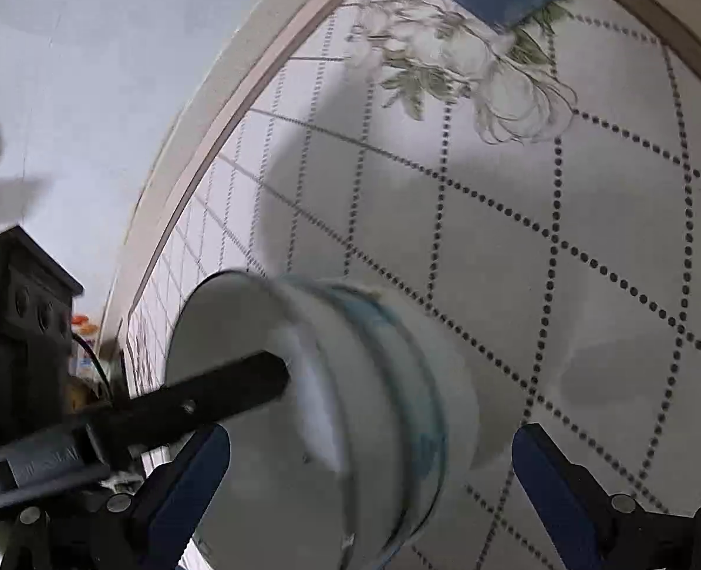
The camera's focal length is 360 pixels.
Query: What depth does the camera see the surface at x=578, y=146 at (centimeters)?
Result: approximately 11.9 centimeters
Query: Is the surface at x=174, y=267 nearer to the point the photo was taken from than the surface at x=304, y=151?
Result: no
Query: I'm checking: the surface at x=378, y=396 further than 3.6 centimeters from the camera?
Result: yes
